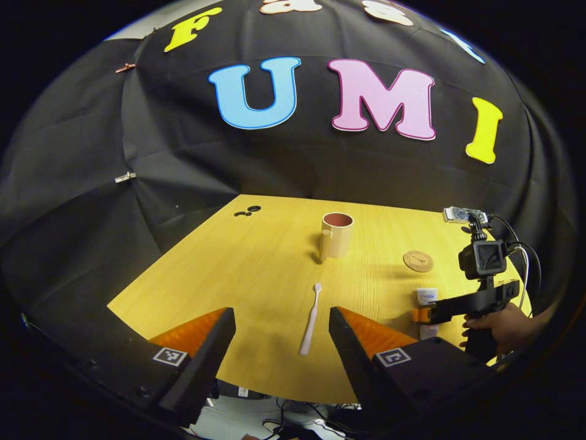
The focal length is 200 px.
[request] For this photo, is the coaster at (418, 261) or the toothbrush at (313, 316) closer to the camera?
[reply] In the comparison between the coaster at (418, 261) and the toothbrush at (313, 316), the closer to the camera is the toothbrush.
[request] Along the viewing direction, how far away is the desktop at (260, 269)?
[reply] The z-distance from the camera to the desktop at (260, 269) is 42.7 cm.
[request] Looking at this photo, would you say the point at (170, 244) is nearer to the camera than the toothpaste at (427, 296)? Reply YES or NO.
[reply] NO
[request] When you look at this picture and think about how far things are from the camera, which would you say is nearer, the point at (173, 307) or the cup at (336, 234)?
[reply] Comparing the point at (173, 307) with the cup at (336, 234), the nearer to the camera is the point at (173, 307).
